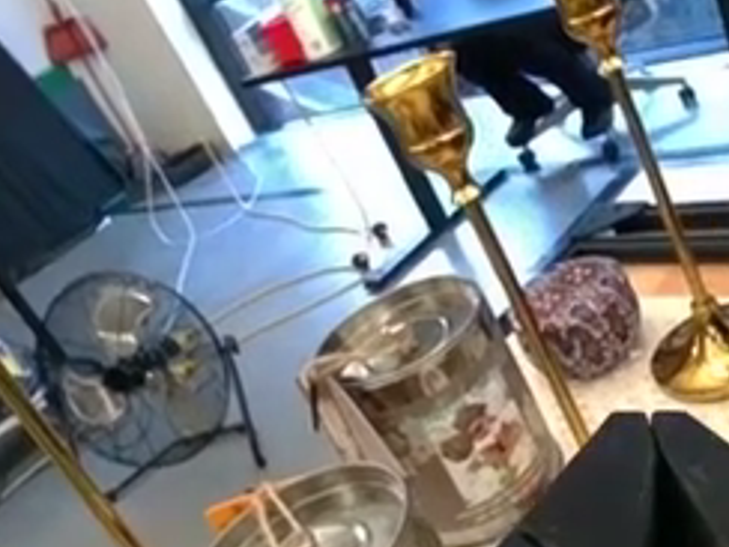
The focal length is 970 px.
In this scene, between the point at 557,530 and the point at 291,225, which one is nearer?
the point at 557,530

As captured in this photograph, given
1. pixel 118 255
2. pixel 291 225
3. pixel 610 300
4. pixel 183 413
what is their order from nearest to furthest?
pixel 610 300, pixel 183 413, pixel 291 225, pixel 118 255

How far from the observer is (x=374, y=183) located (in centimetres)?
405.0

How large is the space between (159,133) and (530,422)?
535.1cm

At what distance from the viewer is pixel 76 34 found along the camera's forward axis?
5.420m

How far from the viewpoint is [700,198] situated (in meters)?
0.874

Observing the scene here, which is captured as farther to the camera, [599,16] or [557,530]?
[599,16]

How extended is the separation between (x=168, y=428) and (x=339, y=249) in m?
1.078

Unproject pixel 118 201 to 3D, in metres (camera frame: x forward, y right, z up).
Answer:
(5.383, -1.243, 0.372)

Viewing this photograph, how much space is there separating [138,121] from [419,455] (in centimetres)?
540.4

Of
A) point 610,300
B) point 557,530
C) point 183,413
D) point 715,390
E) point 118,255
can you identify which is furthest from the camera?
point 118,255

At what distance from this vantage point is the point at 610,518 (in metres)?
0.074

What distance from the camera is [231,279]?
3.855 meters

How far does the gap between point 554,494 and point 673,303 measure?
431 millimetres

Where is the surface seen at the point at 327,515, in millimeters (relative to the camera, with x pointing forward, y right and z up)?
(326, -11, -80)

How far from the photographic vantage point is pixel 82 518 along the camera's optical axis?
2884mm

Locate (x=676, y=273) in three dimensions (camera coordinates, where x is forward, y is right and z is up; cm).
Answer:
(81.8, 27.5, 0.0)

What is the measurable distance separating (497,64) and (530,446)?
307.8 cm

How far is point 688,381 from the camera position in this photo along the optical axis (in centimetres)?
41.8

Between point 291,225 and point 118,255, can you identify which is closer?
point 291,225

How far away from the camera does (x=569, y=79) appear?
10.878 ft

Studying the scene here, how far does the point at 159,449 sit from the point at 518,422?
255.1 centimetres

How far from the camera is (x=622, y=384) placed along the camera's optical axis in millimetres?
446
